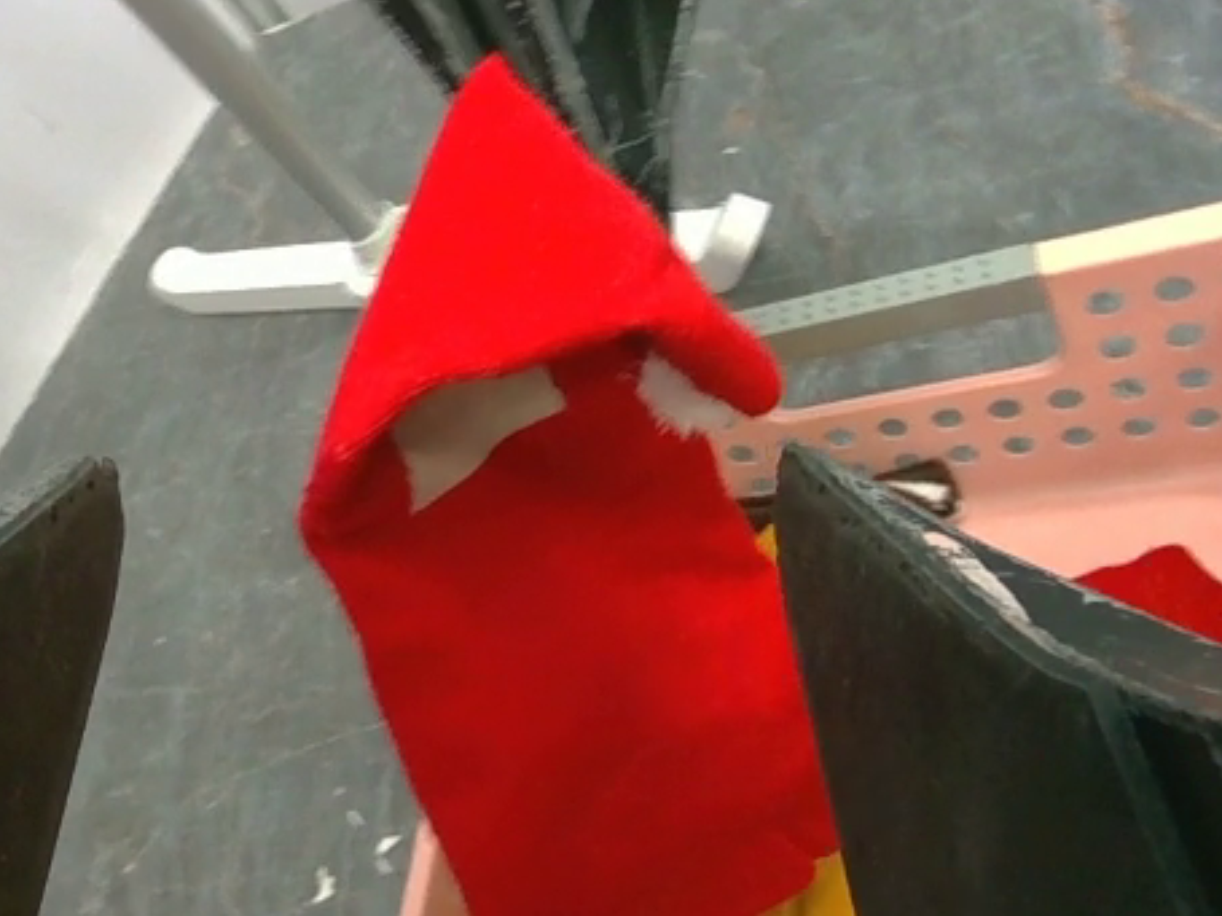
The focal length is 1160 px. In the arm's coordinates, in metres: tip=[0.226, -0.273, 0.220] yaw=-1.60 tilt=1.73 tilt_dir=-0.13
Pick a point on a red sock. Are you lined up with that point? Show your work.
Red sock: pixel (525, 530)
Where the gripper would land, going straight down: (701, 739)
Gap right in the image ≈ -0.005 m
Gap up in the image ≈ 0.015 m
Image right, in the arm's axes = (cos(yaw), sin(yaw)) = (cos(-1.60), sin(-1.60)) = (-0.029, -1.000)
Image up, in the arm's axes = (-sin(yaw), cos(yaw)) = (1.000, -0.029)
Move = gap right × image right + gap up × image up = -0.005 × (-0.029, -1.000) + 0.015 × (1.000, -0.029) = (0.015, 0.005) m
New position = tip + move = (0.226, -0.273) + (0.015, 0.005) = (0.241, -0.268) m
Distance to move = √(0.015² + 0.005²) = 0.016 m
Lined up (within 0.02 m)? 0.016 < 0.02, so yes
